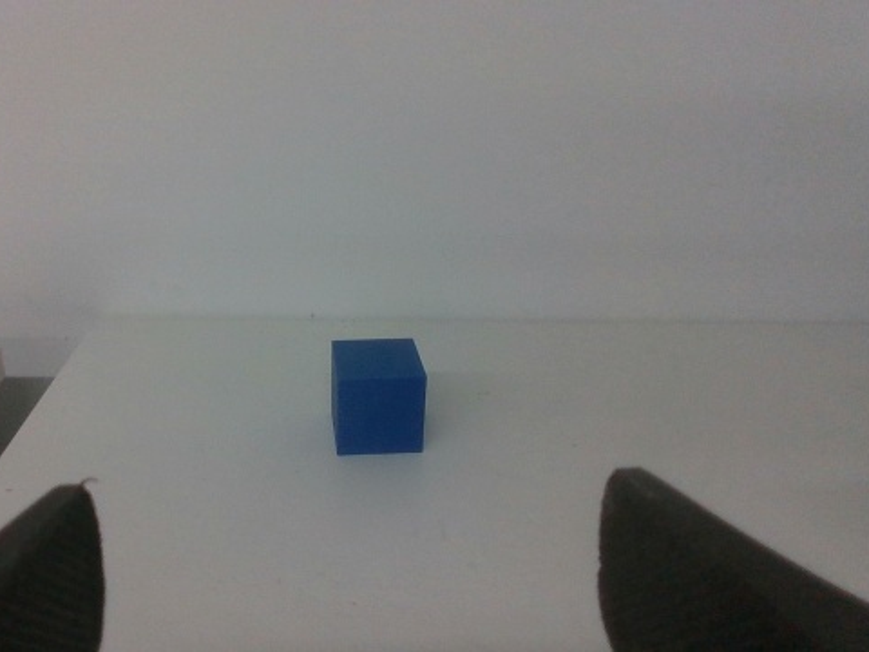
The approach depth from the fingertips to the blue cube is about 30.0 centimeters.
The left/right displacement of the blue cube relative to the tool tip is 2.6 centimeters to the right.
